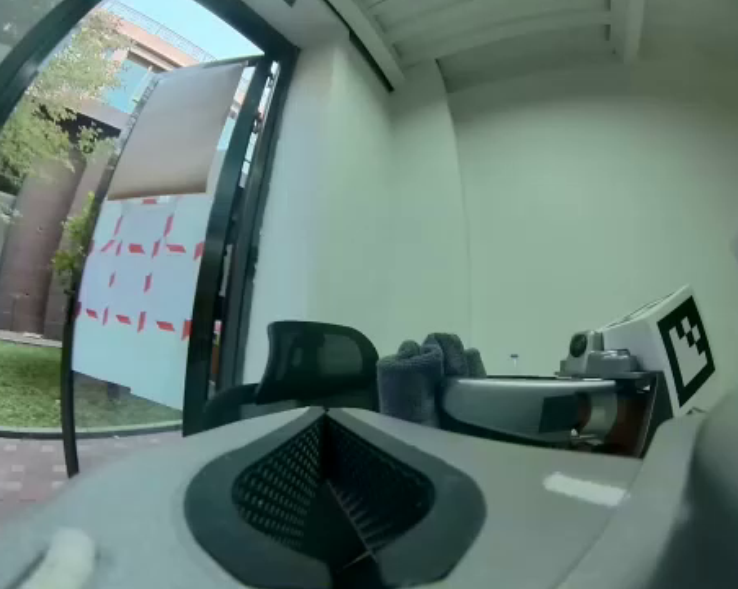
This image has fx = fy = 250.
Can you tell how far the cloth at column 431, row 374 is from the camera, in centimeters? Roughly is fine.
about 14 centimeters
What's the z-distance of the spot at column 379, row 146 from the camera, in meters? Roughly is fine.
about 1.19 meters
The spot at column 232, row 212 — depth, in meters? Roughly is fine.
about 0.78 meters
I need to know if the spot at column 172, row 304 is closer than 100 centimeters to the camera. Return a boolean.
true
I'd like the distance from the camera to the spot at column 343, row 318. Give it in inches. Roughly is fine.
about 34 inches
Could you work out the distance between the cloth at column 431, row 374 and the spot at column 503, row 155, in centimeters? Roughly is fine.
about 159 centimeters
